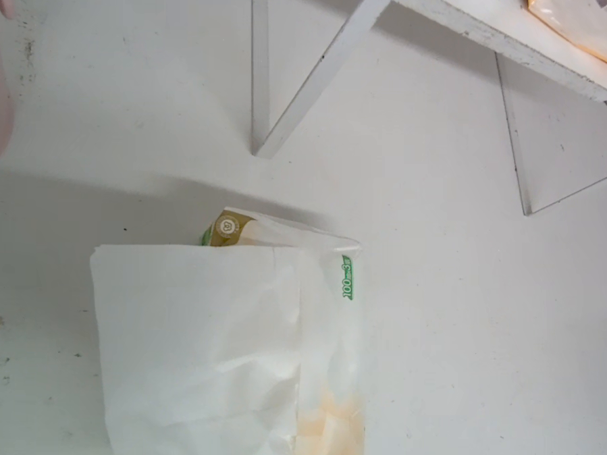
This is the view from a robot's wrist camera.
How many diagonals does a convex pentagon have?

A convex pentagon has five diagonals.

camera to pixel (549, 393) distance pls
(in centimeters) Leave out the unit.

37.5

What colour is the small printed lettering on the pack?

The lettering is green.

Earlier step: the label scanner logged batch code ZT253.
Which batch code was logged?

Batch code ZT253

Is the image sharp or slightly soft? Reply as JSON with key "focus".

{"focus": "slightly soft"}

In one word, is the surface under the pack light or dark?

Light

